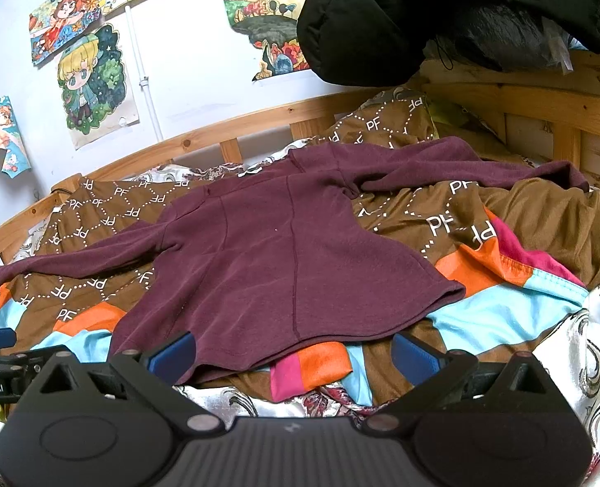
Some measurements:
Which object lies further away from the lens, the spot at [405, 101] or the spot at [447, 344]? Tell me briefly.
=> Farther: the spot at [405, 101]
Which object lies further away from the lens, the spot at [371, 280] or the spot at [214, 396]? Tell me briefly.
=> Farther: the spot at [371, 280]
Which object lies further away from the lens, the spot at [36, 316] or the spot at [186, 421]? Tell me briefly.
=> Farther: the spot at [36, 316]
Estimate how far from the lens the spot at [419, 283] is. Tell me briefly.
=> Somewhere near 26.5 centimetres.
